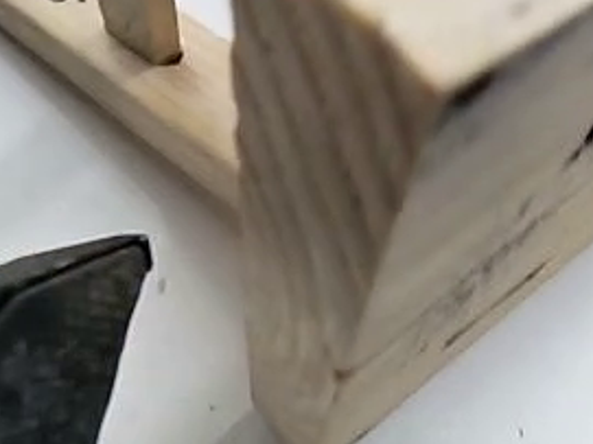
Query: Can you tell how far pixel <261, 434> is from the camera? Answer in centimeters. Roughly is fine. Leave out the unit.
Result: 16
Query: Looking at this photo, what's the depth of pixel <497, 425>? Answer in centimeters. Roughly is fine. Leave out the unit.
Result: 16
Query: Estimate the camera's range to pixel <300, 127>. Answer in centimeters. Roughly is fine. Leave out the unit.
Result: 7
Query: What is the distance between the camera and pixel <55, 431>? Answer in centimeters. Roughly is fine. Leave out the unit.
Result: 8
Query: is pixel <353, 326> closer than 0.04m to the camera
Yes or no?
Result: no
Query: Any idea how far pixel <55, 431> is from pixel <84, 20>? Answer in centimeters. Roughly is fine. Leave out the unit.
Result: 17
